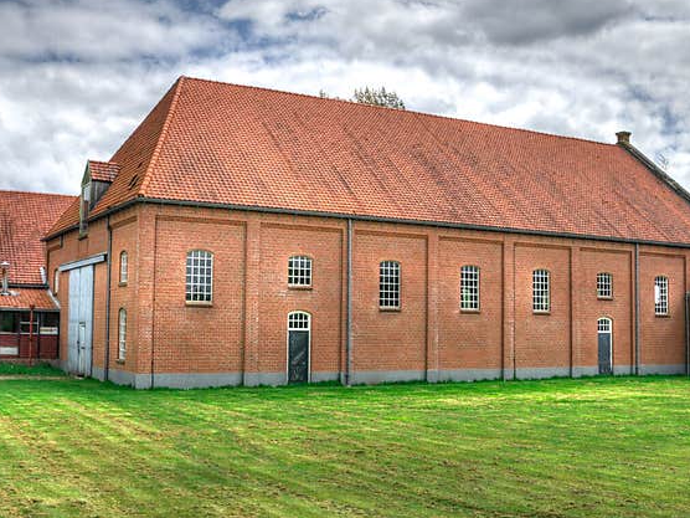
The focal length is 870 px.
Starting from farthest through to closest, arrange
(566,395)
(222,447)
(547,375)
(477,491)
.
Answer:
(547,375)
(566,395)
(222,447)
(477,491)

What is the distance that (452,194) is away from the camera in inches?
1313

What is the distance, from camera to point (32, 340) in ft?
123

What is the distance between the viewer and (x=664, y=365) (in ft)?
126

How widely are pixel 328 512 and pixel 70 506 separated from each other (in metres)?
2.95

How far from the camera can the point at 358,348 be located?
29607 mm

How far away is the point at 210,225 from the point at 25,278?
17.1m

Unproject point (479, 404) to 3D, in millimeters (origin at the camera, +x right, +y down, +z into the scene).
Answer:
(3608, 3893, 23331)

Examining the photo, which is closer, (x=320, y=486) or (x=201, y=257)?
(x=320, y=486)

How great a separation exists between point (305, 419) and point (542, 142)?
1009 inches

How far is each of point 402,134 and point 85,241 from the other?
13266mm

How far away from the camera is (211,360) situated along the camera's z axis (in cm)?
2683

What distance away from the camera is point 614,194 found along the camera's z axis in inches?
1567

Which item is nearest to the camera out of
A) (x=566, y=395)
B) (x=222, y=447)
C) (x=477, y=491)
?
(x=477, y=491)

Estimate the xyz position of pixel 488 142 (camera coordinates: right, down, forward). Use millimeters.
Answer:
(6320, -5147, 38540)

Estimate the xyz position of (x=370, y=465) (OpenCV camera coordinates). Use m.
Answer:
(0.38, 3.10, 13.06)

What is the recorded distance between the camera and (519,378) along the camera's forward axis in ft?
109

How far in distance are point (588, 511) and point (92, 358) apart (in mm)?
23604

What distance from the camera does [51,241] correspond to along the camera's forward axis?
38537 mm

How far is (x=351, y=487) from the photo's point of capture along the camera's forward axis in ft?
36.9

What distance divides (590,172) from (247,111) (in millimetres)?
17421

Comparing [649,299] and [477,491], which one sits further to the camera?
[649,299]
